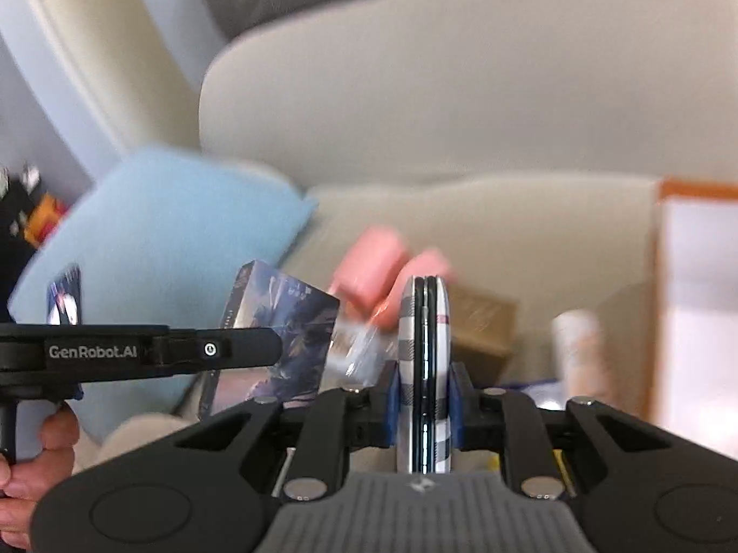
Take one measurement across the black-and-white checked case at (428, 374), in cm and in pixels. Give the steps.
True span ≈ 1.5 cm
Endpoints: (399, 375), (449, 374)
Apparent span = √((449 − 399)² + (375 − 374)²) = 50 px
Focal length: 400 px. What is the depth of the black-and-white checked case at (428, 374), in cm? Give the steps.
Depth = focal length × true span ÷ apparent span = 400 × 1.5 ÷ 50 = 12.0 cm
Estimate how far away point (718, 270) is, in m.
0.260
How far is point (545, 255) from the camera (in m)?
0.373
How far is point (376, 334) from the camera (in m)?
0.345
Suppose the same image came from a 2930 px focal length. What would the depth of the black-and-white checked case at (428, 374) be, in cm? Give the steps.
Depth = focal length × true span ÷ apparent span = 2930 × 1.5 ÷ 50 = 87.9 cm
